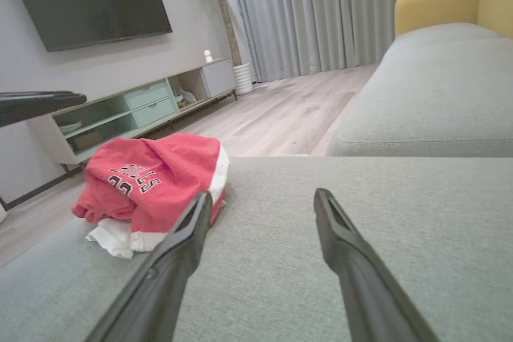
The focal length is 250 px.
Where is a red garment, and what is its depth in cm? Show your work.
Pixel: (146, 175)
Edge pixels: (139, 250), (158, 139)
Span in pixels = sqrt((158 - 139)**2 + (250 - 139)**2) = 113 px
Real span ~ 13.0 cm
Depth = focal length * real span / span in pixels = 250 * 13.0 / 113 = 28.8 cm
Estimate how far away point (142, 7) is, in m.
2.288
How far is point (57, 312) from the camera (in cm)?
24.1
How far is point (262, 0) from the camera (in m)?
3.374
